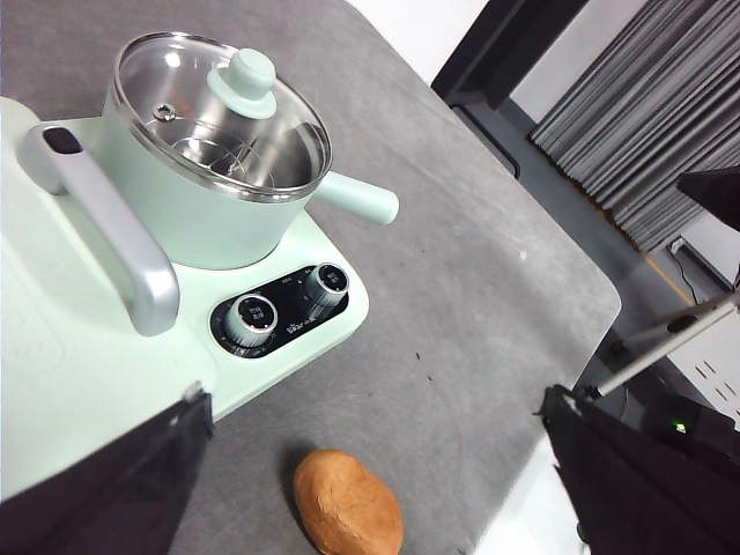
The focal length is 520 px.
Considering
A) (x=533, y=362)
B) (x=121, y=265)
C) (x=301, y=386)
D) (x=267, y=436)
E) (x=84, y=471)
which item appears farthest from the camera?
(x=533, y=362)

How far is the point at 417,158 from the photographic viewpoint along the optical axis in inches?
31.76

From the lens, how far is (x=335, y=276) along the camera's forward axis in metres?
0.442

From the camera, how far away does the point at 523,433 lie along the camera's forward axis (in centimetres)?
56.4

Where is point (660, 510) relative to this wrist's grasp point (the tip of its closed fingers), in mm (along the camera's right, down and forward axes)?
(41, 5, -44)

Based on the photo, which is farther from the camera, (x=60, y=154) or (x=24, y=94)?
(x=24, y=94)

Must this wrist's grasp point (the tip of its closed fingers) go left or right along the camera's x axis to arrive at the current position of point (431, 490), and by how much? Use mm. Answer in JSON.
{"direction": "right", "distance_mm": 45}

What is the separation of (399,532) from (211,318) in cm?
19.9

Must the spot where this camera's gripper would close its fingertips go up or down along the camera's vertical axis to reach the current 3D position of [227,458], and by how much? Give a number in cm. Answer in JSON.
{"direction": "down", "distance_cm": 10.0}

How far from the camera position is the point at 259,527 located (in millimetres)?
362

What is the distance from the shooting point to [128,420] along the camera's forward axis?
0.274 meters

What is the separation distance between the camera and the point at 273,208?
0.366m

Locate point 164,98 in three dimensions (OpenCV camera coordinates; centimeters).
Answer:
(-14.1, -11.8, 34.8)

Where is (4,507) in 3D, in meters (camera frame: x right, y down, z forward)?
(-0.057, 0.035, 0.079)

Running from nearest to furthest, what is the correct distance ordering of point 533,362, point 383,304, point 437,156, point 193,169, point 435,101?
1. point 193,169
2. point 383,304
3. point 533,362
4. point 437,156
5. point 435,101

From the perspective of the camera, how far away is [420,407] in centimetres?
50.6

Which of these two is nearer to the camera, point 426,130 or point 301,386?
point 301,386

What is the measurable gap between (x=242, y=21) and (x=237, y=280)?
52.8cm

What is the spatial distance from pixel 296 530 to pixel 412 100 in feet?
2.453

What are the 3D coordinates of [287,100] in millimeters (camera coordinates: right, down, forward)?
(-72, -140, 413)

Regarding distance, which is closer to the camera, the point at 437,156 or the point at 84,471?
the point at 84,471

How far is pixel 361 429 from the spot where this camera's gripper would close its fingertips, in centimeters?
34.8

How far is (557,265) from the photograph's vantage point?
844 millimetres

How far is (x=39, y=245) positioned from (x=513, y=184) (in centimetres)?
79.2

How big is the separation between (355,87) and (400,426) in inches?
22.32

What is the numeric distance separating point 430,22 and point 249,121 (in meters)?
1.164

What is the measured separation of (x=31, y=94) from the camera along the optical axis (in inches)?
18.75
